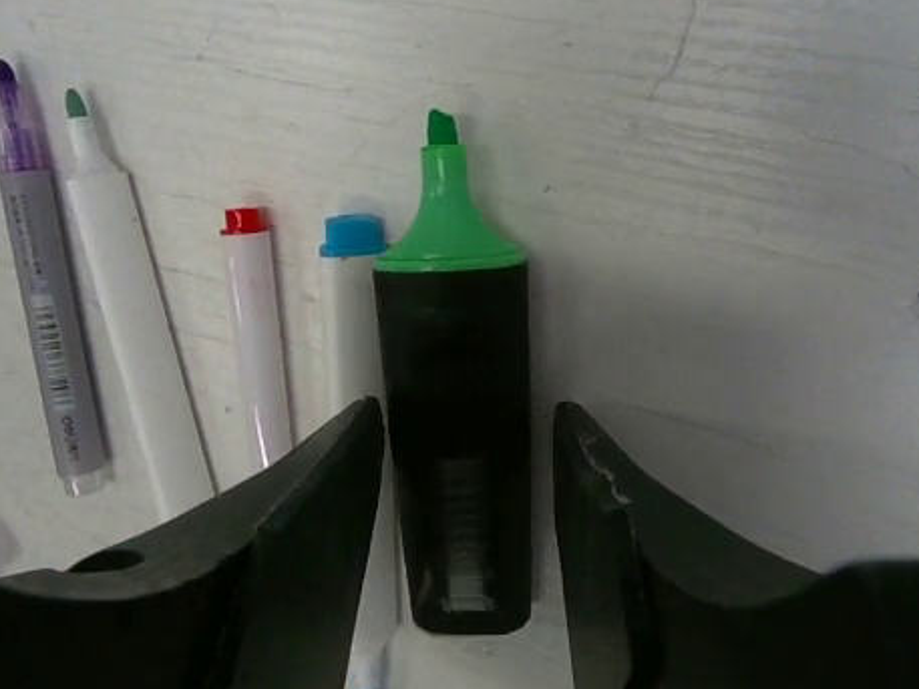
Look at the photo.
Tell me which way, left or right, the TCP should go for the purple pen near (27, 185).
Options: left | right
left
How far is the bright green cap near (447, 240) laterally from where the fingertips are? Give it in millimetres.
left: 3 millimeters
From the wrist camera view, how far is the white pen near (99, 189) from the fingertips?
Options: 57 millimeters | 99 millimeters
99 millimeters
